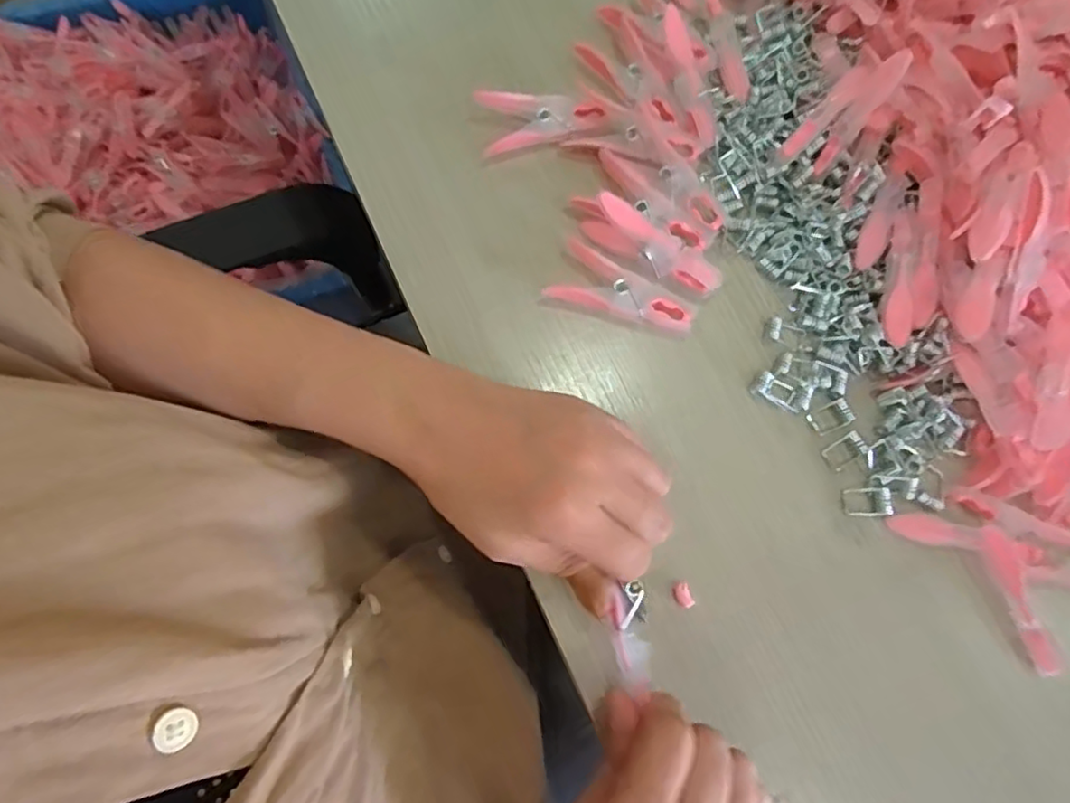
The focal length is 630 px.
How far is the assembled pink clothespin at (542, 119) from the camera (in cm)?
35.7
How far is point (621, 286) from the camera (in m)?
0.330
